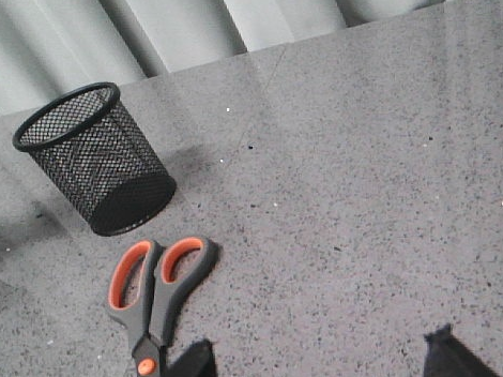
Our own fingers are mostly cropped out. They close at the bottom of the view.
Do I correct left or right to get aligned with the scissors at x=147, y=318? left
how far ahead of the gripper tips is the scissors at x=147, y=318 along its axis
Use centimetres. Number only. 20.5
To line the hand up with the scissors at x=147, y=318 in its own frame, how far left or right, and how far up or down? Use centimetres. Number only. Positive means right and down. (-11.3, 10.2)
